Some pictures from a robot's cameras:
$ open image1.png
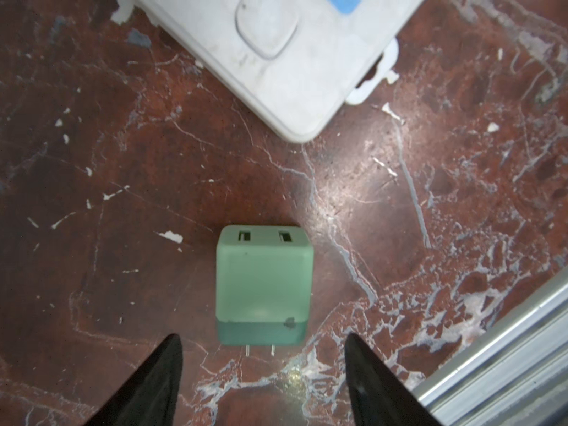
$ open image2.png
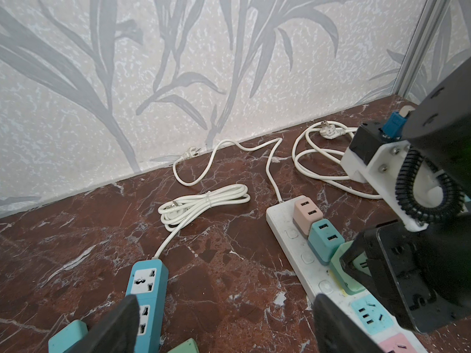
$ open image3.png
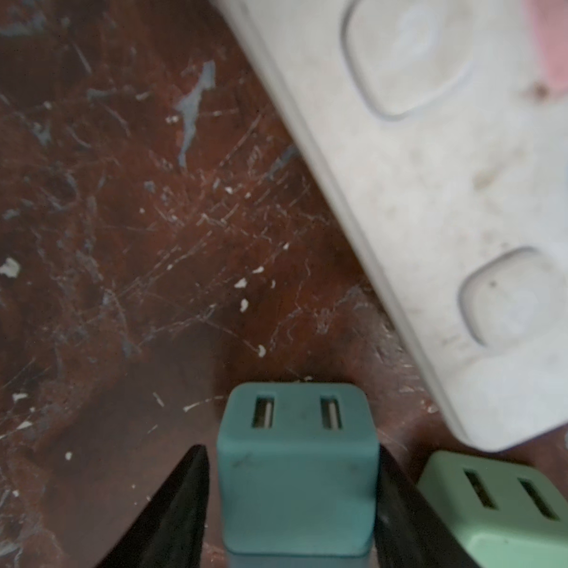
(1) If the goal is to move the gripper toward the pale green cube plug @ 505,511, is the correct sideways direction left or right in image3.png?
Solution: right
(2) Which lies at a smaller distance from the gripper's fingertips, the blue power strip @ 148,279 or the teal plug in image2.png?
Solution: teal plug
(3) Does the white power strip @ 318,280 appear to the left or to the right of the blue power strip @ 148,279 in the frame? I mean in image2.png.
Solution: right
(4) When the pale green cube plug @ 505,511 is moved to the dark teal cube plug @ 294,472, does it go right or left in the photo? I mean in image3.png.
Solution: left
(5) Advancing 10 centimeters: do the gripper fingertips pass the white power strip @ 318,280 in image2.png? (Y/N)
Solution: N
